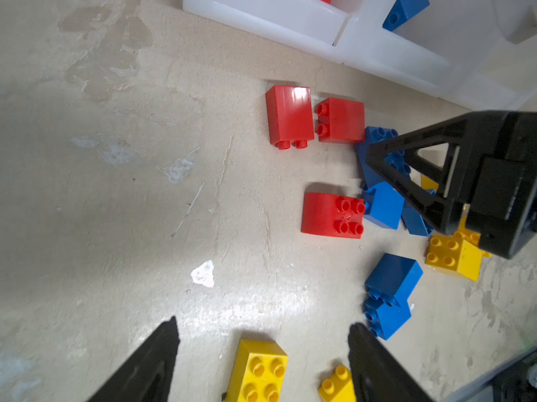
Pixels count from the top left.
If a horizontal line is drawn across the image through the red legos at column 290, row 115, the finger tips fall below it.
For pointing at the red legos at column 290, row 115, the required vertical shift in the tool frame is up.
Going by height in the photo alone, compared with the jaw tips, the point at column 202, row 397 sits lower.
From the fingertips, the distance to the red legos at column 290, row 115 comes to 14.4 cm.
